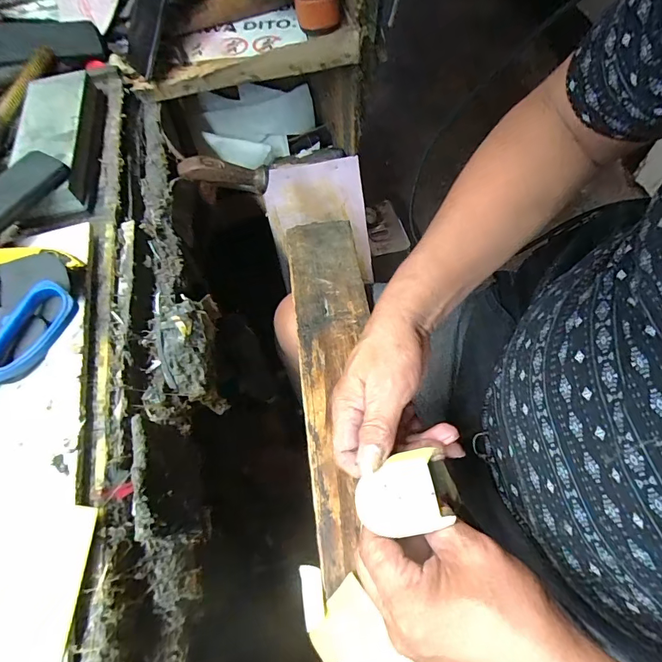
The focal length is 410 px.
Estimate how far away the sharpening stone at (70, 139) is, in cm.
39.5
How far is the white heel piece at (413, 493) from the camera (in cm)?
26.7
